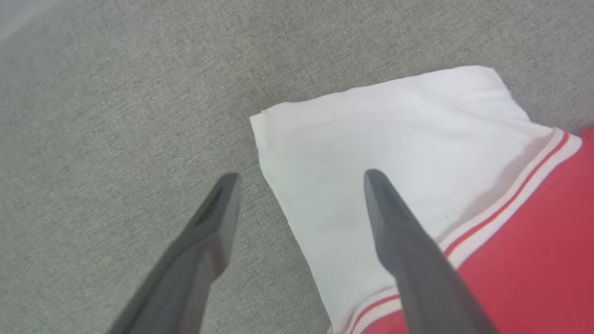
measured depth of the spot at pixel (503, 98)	15.6 centimetres.
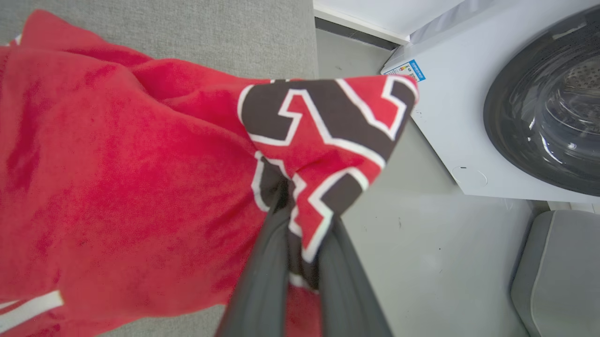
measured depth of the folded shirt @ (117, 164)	11.9 centimetres.
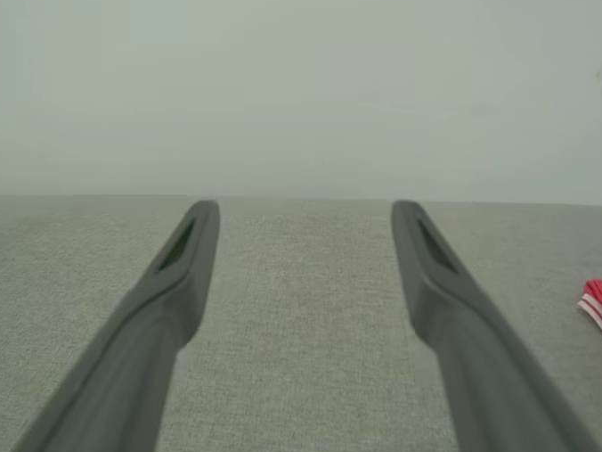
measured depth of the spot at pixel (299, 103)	63.2 centimetres.
